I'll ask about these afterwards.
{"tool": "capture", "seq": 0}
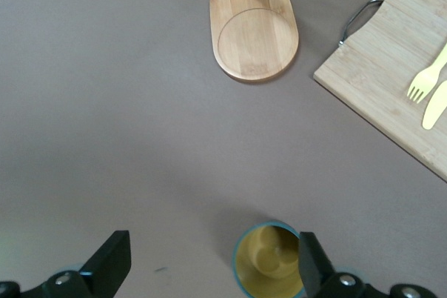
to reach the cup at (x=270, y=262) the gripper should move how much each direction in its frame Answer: 6 cm right, 12 cm down, 21 cm forward.
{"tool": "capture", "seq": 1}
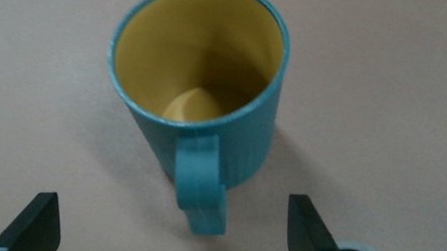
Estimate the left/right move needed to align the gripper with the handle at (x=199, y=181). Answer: 1 cm right.
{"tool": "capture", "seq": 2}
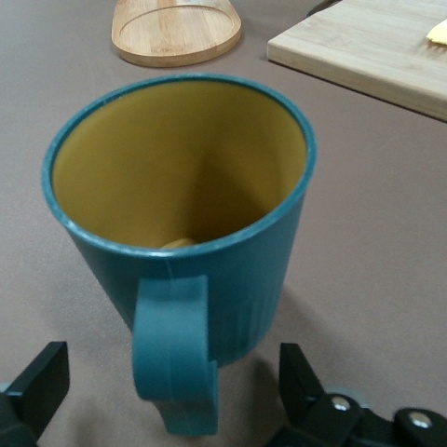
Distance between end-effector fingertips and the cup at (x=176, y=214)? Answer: 7 cm.
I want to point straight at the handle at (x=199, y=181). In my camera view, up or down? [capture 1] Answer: Up.
